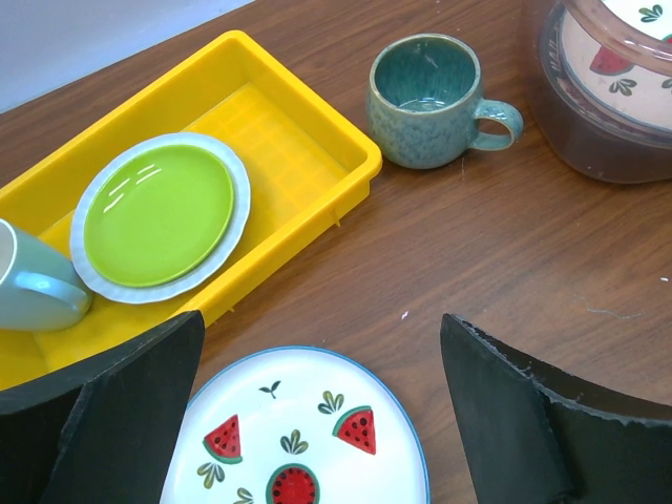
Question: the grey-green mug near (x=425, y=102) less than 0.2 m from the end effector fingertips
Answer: No

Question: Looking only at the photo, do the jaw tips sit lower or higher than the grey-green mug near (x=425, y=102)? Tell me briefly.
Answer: The jaw tips are lower in the photo.

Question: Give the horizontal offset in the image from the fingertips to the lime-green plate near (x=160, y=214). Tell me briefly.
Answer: From here, 0.164 m to the left.

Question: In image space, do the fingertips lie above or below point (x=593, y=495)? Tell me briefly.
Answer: The fingertips appear above point (x=593, y=495) in the camera image.

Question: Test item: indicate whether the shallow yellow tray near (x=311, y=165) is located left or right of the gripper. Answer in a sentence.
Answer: The answer is left.

